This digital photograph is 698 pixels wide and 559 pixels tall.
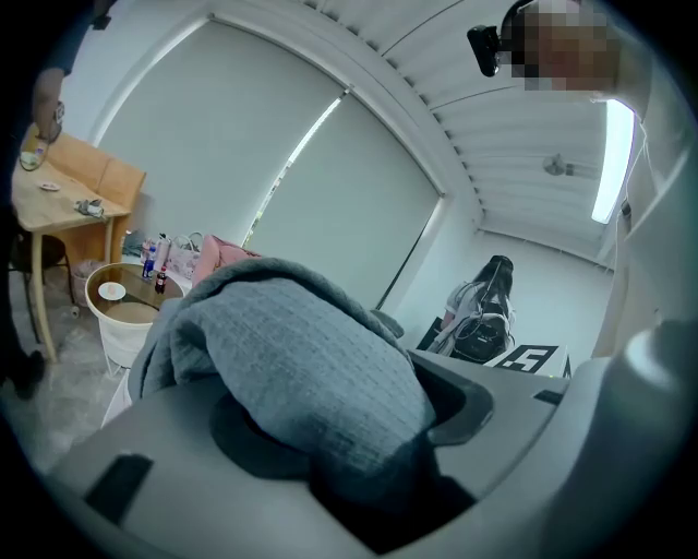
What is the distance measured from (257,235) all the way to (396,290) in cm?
174.7

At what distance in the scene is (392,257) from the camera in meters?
2.04

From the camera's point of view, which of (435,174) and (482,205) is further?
(482,205)

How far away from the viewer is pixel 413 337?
8.288ft

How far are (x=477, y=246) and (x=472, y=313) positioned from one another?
156.1 cm

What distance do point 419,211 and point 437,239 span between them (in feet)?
1.46

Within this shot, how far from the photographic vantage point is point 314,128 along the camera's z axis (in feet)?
3.68

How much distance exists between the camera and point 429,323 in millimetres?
2576

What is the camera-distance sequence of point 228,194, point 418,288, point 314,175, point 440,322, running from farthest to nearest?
1. point 418,288
2. point 440,322
3. point 314,175
4. point 228,194

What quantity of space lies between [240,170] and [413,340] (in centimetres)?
310.5

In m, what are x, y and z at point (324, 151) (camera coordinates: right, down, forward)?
(-0.225, -1.097, 1.236)

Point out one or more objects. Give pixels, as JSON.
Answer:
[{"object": "grey cloth", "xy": [296, 359]}]

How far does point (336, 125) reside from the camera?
1.18 metres

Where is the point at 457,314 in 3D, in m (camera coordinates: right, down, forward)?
(1.133, 0.411, 1.539)

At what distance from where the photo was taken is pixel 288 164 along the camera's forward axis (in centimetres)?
116.2

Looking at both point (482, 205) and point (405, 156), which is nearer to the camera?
point (405, 156)

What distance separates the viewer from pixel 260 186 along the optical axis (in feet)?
3.73

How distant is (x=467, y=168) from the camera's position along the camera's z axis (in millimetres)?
1689
